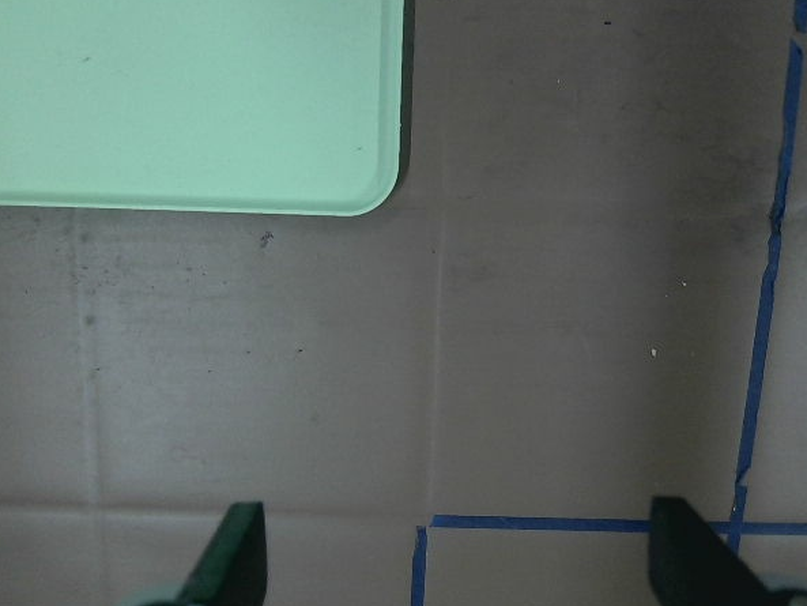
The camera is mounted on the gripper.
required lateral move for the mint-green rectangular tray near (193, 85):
left
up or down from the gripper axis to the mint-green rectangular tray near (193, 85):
up
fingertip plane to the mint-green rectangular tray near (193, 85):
27.6 cm
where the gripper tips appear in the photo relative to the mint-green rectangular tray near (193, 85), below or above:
below
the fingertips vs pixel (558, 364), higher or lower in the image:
lower
